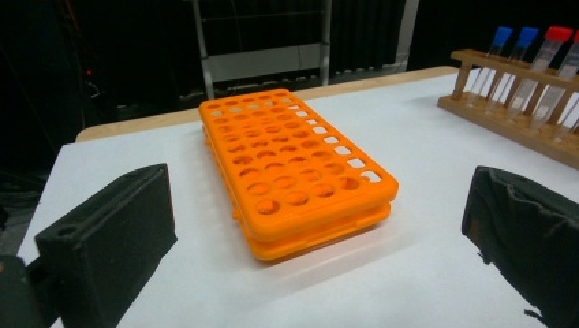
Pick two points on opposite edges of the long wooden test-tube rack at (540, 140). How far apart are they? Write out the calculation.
Physical span ~ 8.3 cm
Opposite edges: (507, 135), (529, 69)
Span in the image = sqrt((529 - 507)**2 + (135 - 69)**2) = 70 px
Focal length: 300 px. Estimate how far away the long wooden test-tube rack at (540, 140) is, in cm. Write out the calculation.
Depth = focal length * physical span / span in the image = 300 * 8.3 / 70 = 35.6 cm
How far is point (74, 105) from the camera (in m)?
1.22
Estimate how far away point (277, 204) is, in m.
0.22
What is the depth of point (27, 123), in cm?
114.1
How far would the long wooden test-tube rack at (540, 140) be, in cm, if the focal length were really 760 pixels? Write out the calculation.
Depth = focal length * physical span / span in the image = 760 * 8.3 / 70 = 90.1 cm
